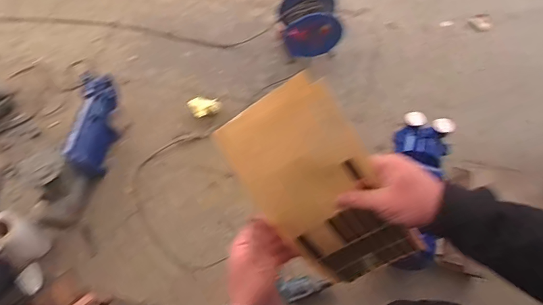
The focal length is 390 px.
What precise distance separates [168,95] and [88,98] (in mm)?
383

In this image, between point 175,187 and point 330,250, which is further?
point 175,187

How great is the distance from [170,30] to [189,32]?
0.340ft

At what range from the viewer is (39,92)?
6.422 feet

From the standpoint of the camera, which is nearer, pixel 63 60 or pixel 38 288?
pixel 38 288

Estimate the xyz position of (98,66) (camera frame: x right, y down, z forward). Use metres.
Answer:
(-0.912, -0.455, 2.068)

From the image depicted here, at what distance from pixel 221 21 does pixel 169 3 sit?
0.349 m

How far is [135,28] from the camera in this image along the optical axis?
2122 mm

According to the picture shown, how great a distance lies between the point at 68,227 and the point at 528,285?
162.3 cm

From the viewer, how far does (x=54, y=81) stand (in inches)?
78.21

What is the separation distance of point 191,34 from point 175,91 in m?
0.380

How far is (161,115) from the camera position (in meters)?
1.931

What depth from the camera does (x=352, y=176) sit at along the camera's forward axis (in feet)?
1.659

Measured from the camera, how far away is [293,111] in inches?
18.81

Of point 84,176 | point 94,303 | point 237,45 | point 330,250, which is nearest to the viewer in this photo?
point 330,250

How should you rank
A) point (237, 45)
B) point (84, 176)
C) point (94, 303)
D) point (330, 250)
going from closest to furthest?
point (330, 250)
point (94, 303)
point (84, 176)
point (237, 45)

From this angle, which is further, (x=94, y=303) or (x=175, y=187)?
(x=175, y=187)

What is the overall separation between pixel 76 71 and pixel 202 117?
74.6 centimetres

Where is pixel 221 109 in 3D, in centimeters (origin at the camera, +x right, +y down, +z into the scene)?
(-23.5, -20.3, 185.1)

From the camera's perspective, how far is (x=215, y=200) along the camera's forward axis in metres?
1.662

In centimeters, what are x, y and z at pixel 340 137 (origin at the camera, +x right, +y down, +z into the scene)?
(8.5, -1.8, 48.5)

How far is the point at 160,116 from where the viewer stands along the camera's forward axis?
76.08 inches

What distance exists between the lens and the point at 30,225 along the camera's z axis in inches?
59.82
